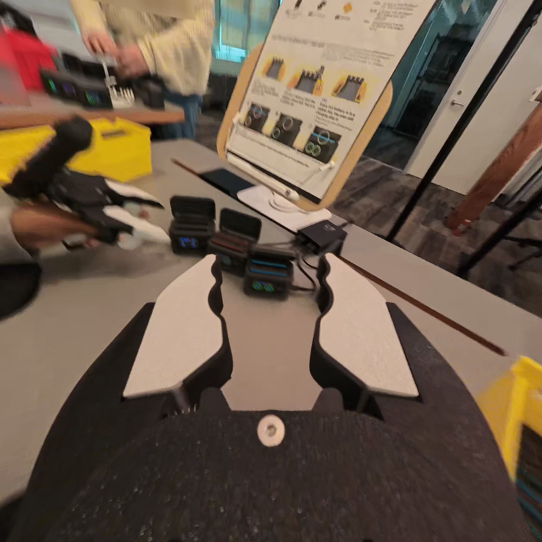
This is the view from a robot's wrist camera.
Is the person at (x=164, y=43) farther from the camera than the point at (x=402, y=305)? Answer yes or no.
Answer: yes
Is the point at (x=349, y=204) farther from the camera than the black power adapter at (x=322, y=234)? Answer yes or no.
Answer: yes
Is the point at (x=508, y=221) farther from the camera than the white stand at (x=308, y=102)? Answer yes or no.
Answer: yes
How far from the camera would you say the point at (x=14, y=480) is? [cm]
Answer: about 19.1 cm
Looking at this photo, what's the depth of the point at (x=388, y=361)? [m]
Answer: about 0.068 m
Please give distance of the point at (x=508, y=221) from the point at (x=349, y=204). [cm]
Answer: about 116.2 cm
